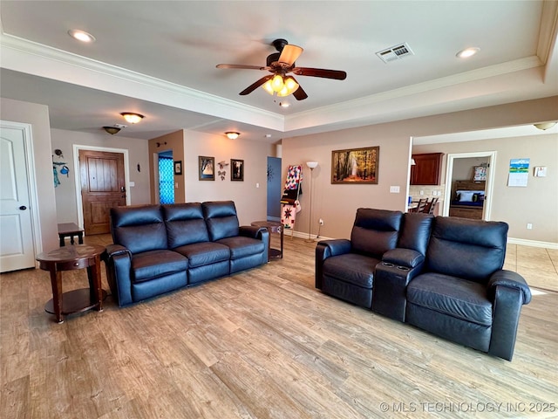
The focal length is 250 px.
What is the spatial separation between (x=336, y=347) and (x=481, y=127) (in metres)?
3.79

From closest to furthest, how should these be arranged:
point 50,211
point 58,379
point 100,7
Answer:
point 58,379 → point 100,7 → point 50,211

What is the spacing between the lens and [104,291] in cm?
296

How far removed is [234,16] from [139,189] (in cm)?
589

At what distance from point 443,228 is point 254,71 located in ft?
9.55

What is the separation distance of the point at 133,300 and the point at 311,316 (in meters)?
1.91

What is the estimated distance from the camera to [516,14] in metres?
2.09

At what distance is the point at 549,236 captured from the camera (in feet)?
17.3

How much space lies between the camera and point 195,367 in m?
1.83

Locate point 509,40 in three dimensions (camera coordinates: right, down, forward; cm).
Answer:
(231, -169, 248)

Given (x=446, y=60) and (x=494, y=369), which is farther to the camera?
(x=446, y=60)

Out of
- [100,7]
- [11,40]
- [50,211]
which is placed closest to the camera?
[100,7]

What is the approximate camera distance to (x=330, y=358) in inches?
76.3

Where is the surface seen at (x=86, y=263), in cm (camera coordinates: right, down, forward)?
(-185, 52, 239)

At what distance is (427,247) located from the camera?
2727 millimetres

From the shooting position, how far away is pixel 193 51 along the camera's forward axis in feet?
8.96

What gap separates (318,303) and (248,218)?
14.1ft

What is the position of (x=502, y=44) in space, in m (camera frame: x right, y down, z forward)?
(2.31, -1.70, 2.57)

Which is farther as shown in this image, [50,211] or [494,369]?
[50,211]

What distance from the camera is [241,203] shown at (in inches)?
261

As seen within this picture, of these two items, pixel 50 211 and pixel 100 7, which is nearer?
pixel 100 7

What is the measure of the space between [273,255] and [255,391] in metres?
2.85

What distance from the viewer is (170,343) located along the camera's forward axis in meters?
2.09
